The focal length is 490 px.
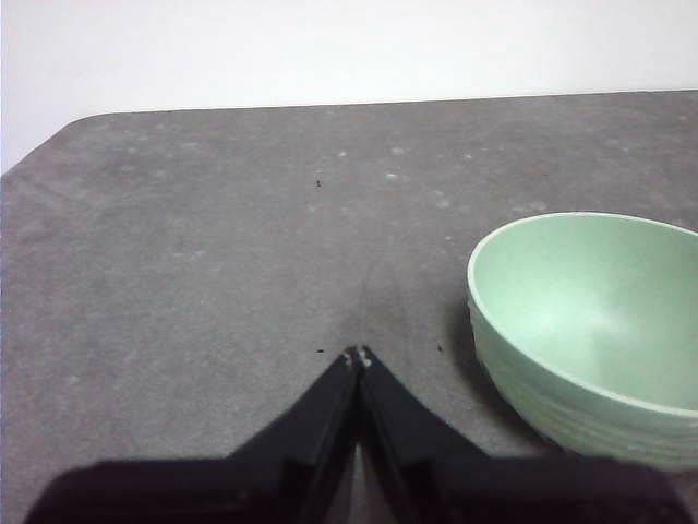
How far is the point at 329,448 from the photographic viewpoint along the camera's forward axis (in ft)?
0.282

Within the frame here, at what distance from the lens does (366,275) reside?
38.1cm

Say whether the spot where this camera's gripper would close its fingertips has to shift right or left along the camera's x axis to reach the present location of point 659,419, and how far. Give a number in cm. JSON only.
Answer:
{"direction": "right", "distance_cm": 10.7}

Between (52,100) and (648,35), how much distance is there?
88.1 cm

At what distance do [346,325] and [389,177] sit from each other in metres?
0.247

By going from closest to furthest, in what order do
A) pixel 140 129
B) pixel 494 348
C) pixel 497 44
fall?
1. pixel 494 348
2. pixel 140 129
3. pixel 497 44

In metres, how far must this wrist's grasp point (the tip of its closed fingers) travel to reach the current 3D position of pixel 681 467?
0.156

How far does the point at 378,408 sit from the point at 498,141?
1.899 ft

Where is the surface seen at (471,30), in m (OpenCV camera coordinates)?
(0.165, -0.336, 0.720)

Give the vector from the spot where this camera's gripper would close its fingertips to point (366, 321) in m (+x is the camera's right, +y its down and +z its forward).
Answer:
(0.007, 0.013, 0.203)

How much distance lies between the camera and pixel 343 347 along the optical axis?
31.5cm

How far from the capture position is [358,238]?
1.406 feet

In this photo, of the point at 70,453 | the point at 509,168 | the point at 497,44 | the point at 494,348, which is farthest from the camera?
the point at 497,44

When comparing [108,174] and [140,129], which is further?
[140,129]

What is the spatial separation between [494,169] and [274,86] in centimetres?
37.3

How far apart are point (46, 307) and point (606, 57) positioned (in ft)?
2.623

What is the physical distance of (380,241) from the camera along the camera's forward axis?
423mm

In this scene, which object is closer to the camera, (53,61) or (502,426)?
(502,426)

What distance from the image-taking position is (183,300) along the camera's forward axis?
14.13 inches

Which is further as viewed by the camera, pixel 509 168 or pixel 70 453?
pixel 509 168

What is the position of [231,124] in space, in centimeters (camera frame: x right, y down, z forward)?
(-17.7, -19.4, 69.8)

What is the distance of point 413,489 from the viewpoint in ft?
0.214

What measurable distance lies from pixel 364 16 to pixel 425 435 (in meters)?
0.719

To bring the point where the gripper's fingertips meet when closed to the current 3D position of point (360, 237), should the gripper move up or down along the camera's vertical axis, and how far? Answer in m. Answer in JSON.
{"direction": "up", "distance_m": 0.049}

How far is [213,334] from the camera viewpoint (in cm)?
32.8

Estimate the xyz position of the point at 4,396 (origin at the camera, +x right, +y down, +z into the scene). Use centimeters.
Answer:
(-20.3, 7.7, 28.6)

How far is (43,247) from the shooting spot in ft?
1.393
